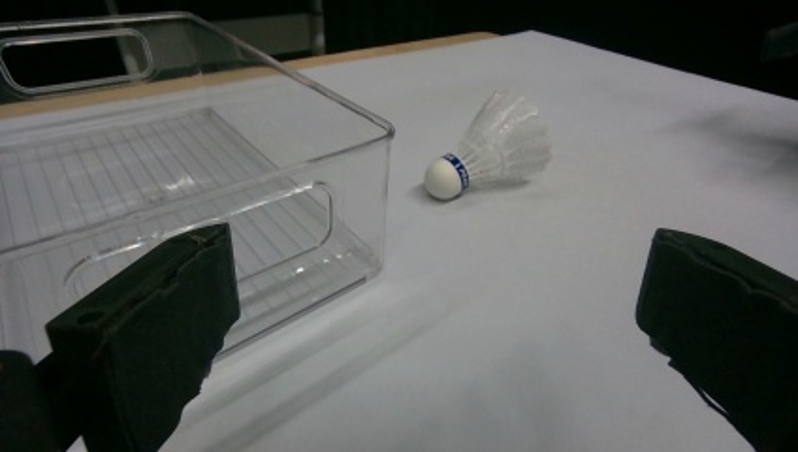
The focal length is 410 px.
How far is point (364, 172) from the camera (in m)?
0.17
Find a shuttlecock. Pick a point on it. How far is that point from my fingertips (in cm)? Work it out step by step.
Where the fingertips would meet: at (433, 253), depth ≈ 11.4 cm
Shuttlecock: at (494, 144), depth ≈ 26.1 cm
Ahead = object depth - fingertip depth = 26.1 - 11.4 = 14.7 cm
Right of the fingertips ≈ 5.1 cm
Down from the fingertips ≈ -6.0 cm
Distance = √(ahead² + right² + down²) = √(14.7² + 5.1² + (-6.0)²) = 16.7 cm
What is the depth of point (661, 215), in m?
0.27
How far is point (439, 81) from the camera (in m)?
0.46
